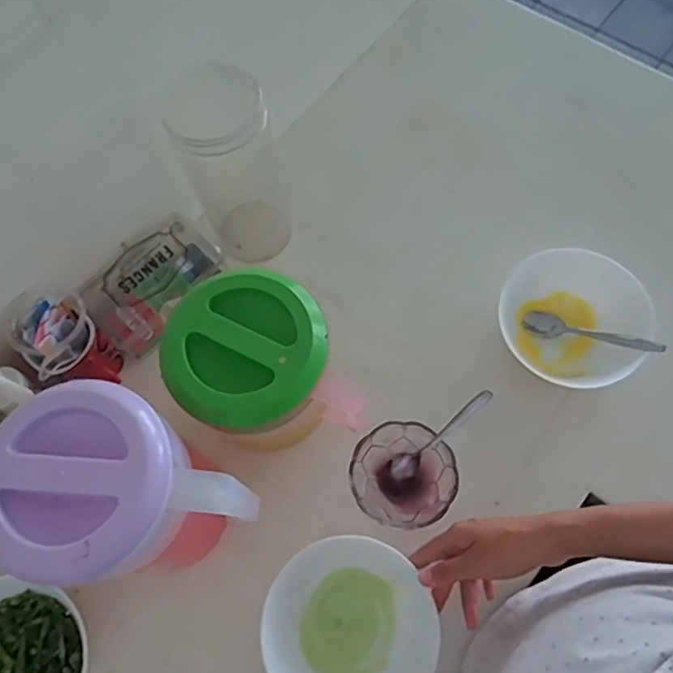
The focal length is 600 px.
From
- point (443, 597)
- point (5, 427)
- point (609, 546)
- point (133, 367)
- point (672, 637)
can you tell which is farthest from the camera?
point (133, 367)

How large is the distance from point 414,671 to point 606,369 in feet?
1.077

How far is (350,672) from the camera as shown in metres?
0.520

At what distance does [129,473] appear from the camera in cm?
38.0

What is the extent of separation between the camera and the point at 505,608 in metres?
0.515

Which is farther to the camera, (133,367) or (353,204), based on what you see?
(353,204)

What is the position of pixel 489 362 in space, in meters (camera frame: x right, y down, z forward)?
(0.160, 0.027, 0.630)

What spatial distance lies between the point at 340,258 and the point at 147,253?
0.207m

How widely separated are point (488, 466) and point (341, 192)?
34.7 cm

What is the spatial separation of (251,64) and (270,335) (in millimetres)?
288

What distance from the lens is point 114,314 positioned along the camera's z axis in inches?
24.98

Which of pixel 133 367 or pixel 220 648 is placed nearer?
pixel 220 648

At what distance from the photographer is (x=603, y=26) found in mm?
1739

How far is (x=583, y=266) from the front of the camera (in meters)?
0.599

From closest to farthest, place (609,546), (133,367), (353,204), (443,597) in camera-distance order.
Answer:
(609,546) → (443,597) → (133,367) → (353,204)

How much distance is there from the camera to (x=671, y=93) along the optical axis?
714mm

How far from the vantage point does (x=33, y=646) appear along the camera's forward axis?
52.5 cm

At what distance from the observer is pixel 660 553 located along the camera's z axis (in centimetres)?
42.7

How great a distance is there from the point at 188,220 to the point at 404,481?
1.125ft

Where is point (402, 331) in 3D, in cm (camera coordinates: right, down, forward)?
(7.2, -0.6, 65.5)

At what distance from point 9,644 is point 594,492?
549 mm

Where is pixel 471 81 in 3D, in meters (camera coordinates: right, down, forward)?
(0.187, -0.354, 0.832)
